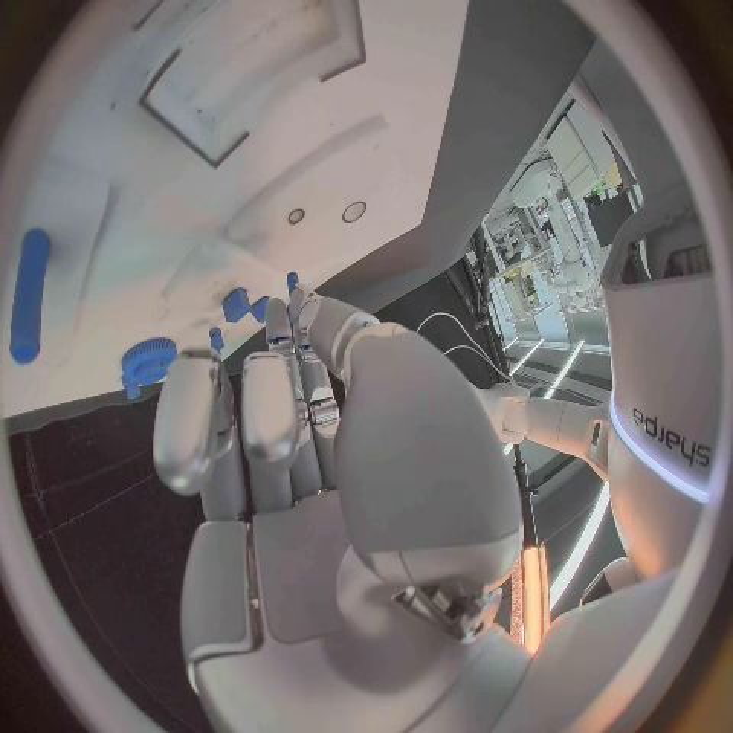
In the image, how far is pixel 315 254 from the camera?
0.622ft

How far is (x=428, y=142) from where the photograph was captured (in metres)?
0.12

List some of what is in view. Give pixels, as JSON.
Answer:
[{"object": "blue peg", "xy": [31, 295]}, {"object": "gear", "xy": [147, 365]}]

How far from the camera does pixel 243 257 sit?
134mm

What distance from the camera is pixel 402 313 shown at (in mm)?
664

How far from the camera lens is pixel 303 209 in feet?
0.42

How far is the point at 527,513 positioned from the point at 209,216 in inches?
32.28

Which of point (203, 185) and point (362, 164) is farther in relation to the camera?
point (362, 164)

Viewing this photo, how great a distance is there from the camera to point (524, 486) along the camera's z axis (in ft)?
1.62

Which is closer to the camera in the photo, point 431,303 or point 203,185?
point 203,185

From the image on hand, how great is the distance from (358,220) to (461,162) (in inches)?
4.64

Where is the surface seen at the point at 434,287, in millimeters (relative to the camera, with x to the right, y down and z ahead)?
(253, -212, 655)

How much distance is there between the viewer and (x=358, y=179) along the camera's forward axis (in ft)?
0.41

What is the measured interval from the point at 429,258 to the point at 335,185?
354mm

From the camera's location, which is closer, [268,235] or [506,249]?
[268,235]

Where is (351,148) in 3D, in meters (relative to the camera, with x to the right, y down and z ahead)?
(-0.005, -0.105, 0.099)

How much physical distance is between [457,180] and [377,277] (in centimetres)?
20.5

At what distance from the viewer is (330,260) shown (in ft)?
0.71
